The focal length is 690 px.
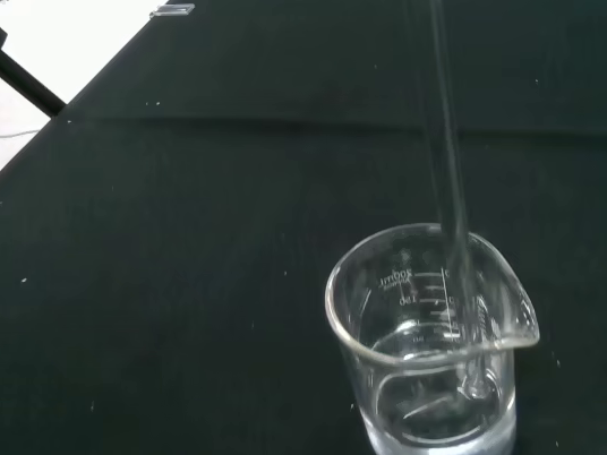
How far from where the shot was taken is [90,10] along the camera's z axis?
256.9cm

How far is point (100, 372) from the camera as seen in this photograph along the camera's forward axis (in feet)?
1.247

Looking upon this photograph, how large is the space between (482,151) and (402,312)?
0.180 metres

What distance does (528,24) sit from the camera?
1.766 feet

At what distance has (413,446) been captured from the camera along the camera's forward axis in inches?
10.72

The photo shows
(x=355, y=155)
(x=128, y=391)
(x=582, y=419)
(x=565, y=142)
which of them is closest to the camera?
(x=582, y=419)

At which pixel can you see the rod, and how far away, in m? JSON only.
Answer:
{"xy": [445, 146], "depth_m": 0.446}

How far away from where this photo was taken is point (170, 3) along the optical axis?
0.714 metres

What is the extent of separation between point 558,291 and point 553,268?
0.051 ft

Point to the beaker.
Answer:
(432,355)

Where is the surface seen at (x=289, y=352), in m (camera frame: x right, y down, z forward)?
(-0.007, 0.066, 0.363)

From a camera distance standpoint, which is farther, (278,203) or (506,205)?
(278,203)

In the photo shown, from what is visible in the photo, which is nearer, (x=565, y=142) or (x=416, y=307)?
(x=416, y=307)

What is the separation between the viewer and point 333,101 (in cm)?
52.1

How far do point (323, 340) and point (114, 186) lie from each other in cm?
22.2

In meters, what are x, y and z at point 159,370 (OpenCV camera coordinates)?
(-0.078, 0.077, 0.373)

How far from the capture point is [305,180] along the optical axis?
0.461m

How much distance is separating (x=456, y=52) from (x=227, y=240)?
239 mm

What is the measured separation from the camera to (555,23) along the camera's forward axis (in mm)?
532
